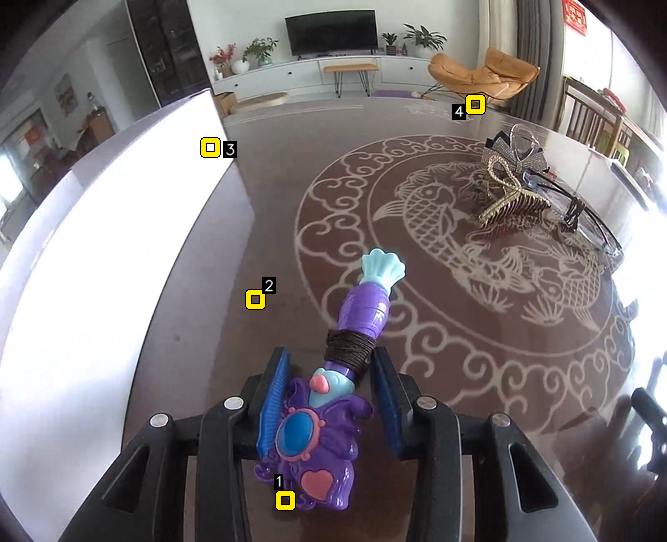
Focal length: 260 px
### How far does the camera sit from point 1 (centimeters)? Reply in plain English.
About 9.5 centimeters.

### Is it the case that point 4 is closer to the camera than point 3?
No

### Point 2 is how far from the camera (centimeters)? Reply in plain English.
Approximately 16.2 centimeters.

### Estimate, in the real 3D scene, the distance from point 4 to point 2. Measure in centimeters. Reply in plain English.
202.8 centimeters or so.

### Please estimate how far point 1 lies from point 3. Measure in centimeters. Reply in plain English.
I get 30.0 centimeters.

